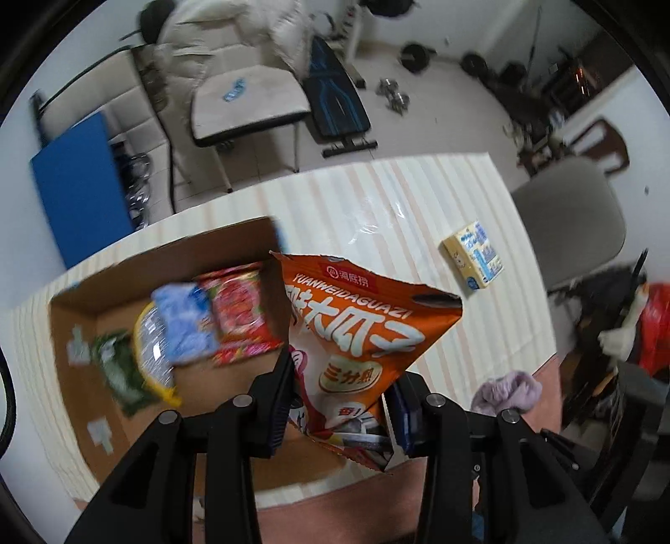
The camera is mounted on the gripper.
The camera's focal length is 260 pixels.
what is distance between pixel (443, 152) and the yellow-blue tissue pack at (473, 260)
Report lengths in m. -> 1.355
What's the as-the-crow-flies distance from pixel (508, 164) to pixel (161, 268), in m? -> 2.128
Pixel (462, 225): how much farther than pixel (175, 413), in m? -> 0.338
